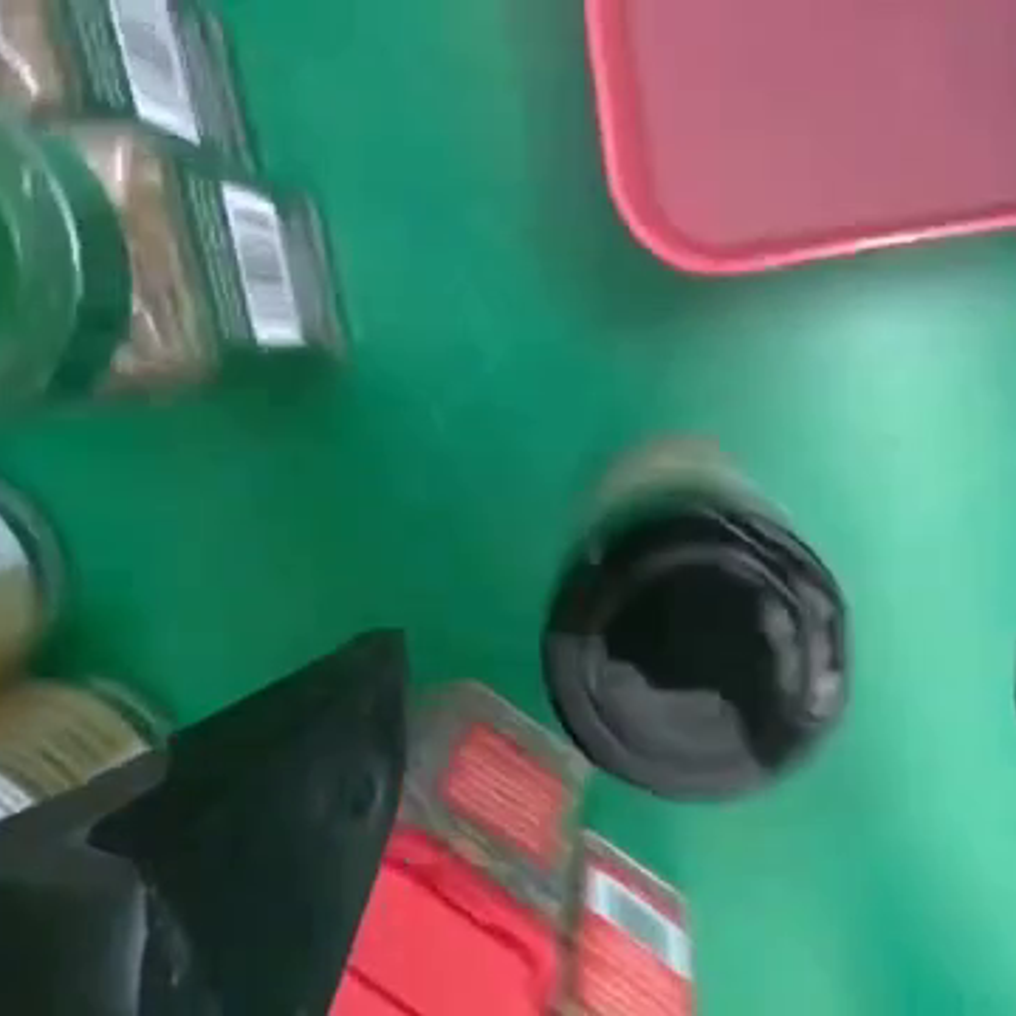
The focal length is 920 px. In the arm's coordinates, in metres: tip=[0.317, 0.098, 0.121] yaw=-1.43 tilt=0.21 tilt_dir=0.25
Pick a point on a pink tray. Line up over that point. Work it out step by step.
Pink tray: at (833, 128)
Going straight down, the gripper lands at: (713, 633)
Offset right in the picture ~ 0.032 m
Offset up in the picture ~ 0.089 m
Picture right, in the arm's axes = (cos(yaw), sin(yaw)) = (cos(-1.43), sin(-1.43)) = (0.140, -0.990)
Picture up, in the arm's axes = (-sin(yaw), cos(yaw)) = (0.990, 0.140)
Move = offset right * picture right + offset up * picture up = 0.032 * (0.140, -0.990) + 0.089 * (0.990, 0.140) = (0.093, -0.019) m
Target = tip + move = (0.317, 0.098) + (0.093, -0.019) = (0.410, 0.079) m
Length of the move = sqrt(0.093**2 + (-0.019)**2) = 0.095 m
Lined up to begin with (within 0.02 m)? 0.095 >= 0.02, so no
